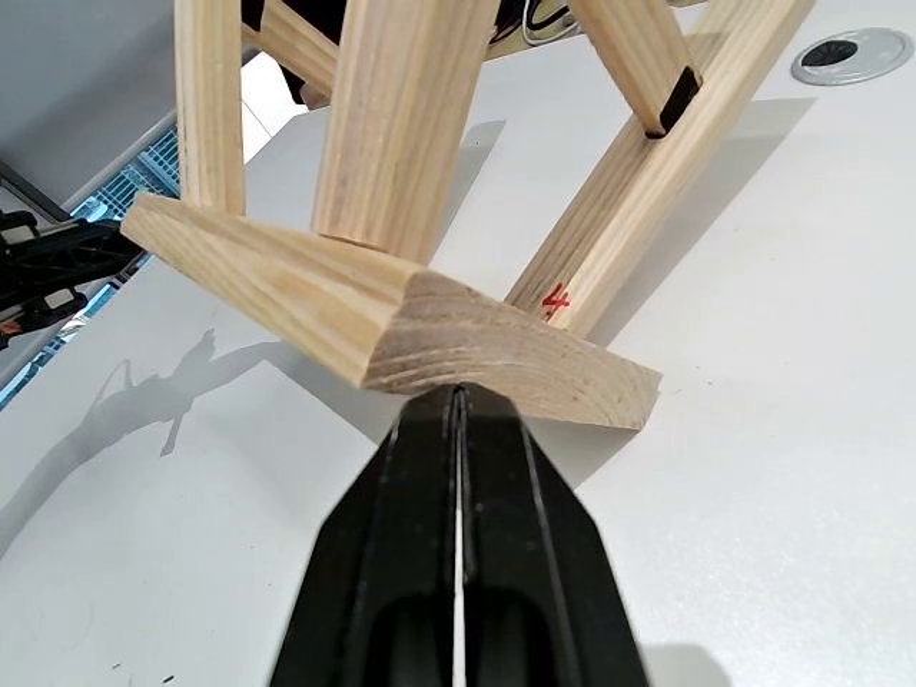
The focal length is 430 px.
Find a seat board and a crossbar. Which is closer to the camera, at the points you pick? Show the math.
Seat board: pixel (288, 294), depth ≈ 10.4 cm
Crossbar: pixel (630, 36), depth ≈ 14.4 cm
Depths: 10.4 < 14.4
Answer: seat board
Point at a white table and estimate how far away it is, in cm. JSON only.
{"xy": [773, 471], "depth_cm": 15.0}
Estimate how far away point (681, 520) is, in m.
0.154
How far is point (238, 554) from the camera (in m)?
0.238
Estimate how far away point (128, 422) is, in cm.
38.8
